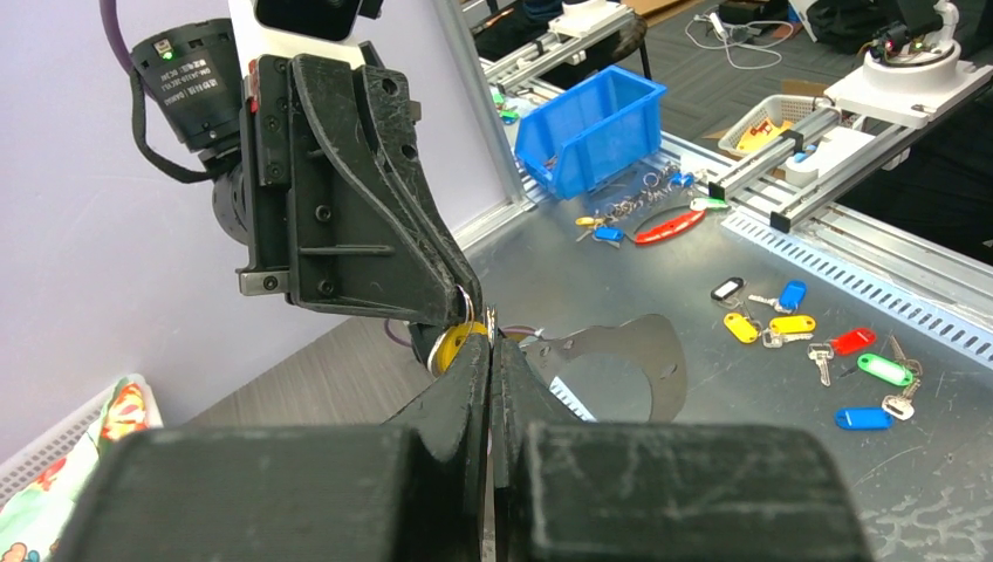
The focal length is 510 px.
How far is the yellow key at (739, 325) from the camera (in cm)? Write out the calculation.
Real span ≈ 4.4 cm
Opposite edges: (728, 314), (754, 340)
Span in the image = √((754 − 728)² + (340 − 314)²) = 37 px
Depth = focal length × real span ÷ span in the image = 510 × 4.4 ÷ 37 = 60.6 cm
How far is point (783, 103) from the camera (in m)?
1.633
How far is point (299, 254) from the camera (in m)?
0.201
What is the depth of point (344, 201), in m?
0.201
